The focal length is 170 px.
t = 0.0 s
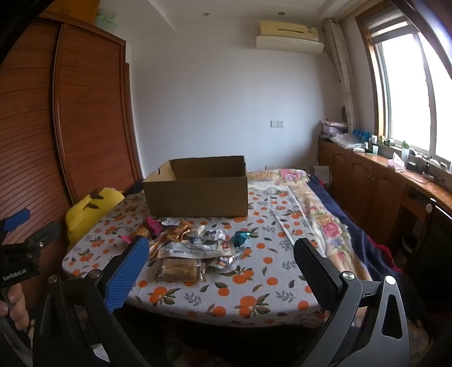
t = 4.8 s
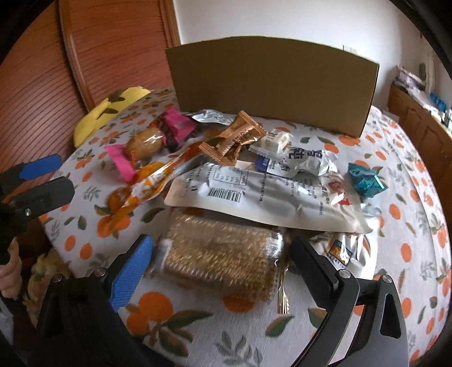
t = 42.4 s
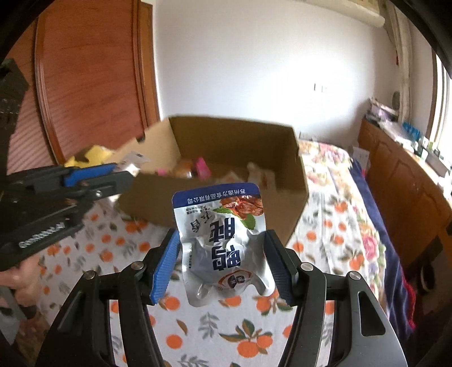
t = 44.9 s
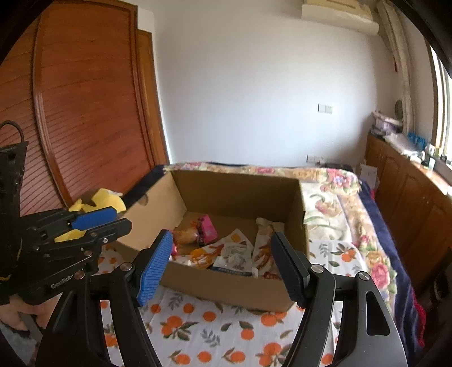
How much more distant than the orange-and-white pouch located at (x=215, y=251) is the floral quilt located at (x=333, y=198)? 52.9 cm
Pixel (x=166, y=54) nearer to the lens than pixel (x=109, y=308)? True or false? false
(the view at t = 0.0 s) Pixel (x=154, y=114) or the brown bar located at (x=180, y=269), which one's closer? the brown bar located at (x=180, y=269)
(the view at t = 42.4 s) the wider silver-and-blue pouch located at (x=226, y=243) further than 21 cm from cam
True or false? false
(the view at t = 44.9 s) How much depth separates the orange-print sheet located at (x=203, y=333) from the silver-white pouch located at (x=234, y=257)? 8.1 cm
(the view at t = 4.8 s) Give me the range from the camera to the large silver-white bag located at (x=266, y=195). 12.6 cm
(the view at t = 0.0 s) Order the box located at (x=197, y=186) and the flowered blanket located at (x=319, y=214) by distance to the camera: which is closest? the box
